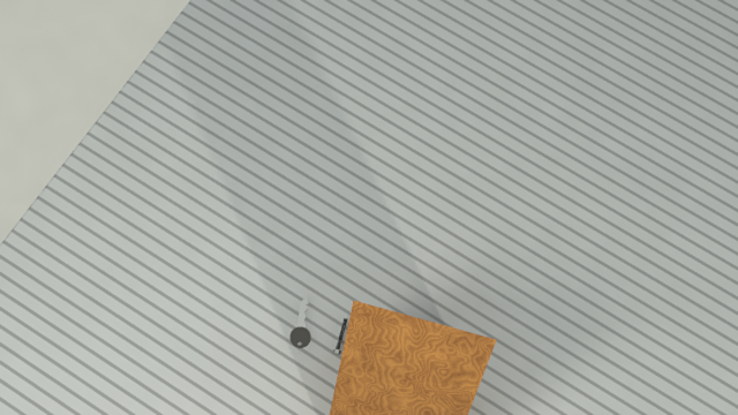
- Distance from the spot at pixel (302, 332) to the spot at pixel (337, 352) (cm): 3.7
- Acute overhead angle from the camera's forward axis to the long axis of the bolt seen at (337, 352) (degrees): 10
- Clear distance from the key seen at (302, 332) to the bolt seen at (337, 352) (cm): 2.3
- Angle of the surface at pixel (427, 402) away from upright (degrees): 26
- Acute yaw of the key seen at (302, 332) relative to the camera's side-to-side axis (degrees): 87
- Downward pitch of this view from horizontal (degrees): 72
